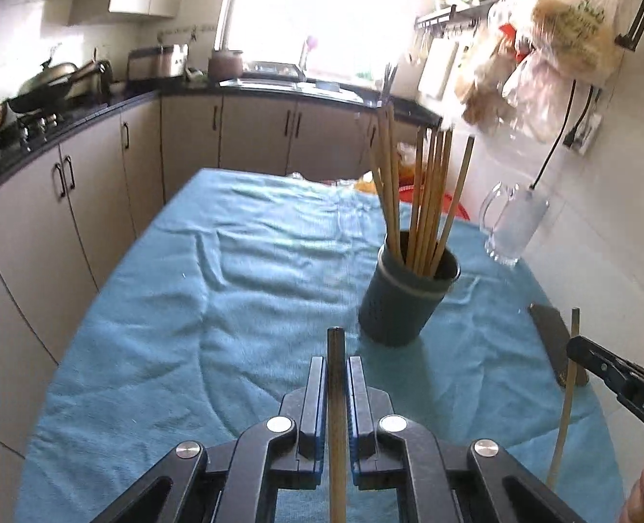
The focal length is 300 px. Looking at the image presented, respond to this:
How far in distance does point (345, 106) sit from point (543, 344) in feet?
4.28

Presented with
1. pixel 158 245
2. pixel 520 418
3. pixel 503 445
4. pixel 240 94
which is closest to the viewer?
pixel 503 445

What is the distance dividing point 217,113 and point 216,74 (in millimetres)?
417

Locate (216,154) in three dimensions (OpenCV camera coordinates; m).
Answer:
(-0.560, -0.577, 1.447)

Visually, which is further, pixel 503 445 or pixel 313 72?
pixel 313 72

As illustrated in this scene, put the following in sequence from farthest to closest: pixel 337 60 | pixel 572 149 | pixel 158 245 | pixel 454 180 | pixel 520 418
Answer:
pixel 337 60 → pixel 454 180 → pixel 572 149 → pixel 158 245 → pixel 520 418

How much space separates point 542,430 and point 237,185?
61.4 centimetres

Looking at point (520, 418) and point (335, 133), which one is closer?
point (520, 418)

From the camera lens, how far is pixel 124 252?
122.4 centimetres

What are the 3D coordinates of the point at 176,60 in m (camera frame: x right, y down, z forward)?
(-0.766, -1.071, 1.156)

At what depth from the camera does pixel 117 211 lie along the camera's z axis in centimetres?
110.5

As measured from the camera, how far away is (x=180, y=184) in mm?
1545

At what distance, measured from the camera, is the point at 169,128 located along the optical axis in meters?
1.32

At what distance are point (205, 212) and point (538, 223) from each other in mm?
597

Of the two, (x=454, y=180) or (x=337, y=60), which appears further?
(x=337, y=60)

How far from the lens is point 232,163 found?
1483 millimetres

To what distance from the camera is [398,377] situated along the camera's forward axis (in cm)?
27.9

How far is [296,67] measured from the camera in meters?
1.55

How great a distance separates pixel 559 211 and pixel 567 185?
71mm

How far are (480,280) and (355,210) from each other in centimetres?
25.3

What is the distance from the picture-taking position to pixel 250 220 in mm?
446

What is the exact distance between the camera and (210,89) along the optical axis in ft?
4.02

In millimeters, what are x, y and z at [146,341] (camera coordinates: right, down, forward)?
(-175, 74, 250)
